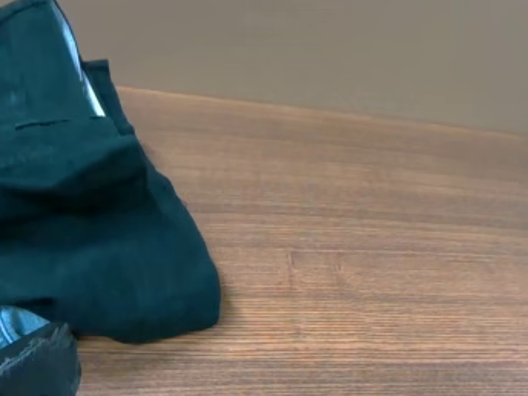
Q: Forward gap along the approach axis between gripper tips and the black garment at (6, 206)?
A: Close to 144 mm.
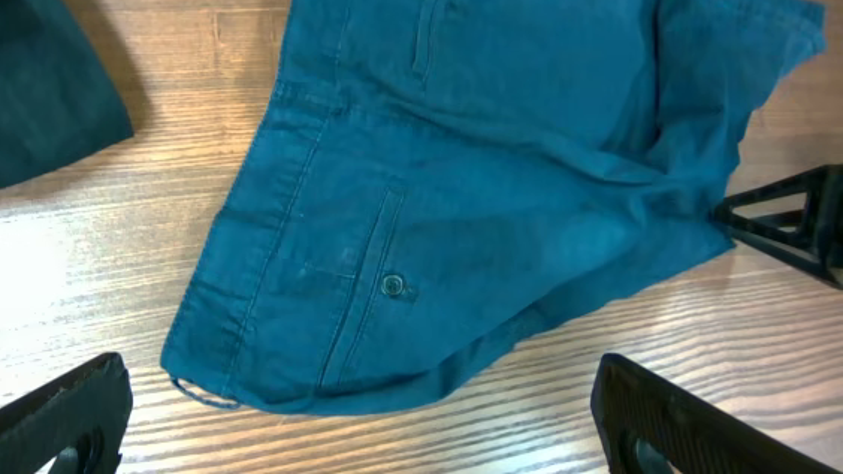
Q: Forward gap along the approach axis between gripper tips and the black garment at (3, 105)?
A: Close to 162 mm.
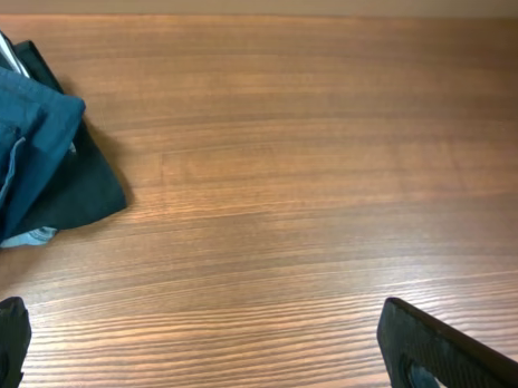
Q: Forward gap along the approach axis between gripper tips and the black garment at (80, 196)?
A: Close to 319 mm.
